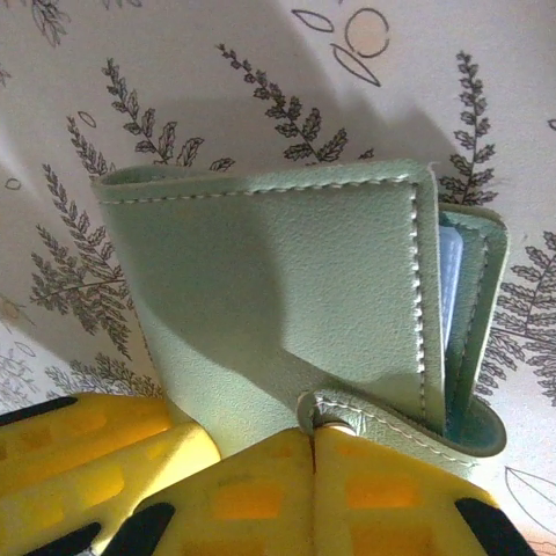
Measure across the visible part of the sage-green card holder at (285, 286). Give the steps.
True size ≈ 7.6 cm
Opposite edges: (138, 316), (491, 309)
Size in the image = √((491 - 138)² + (316 - 309)²) = 353 px
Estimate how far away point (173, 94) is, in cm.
9.2
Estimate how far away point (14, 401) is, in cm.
19.1
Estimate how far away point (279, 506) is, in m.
0.07
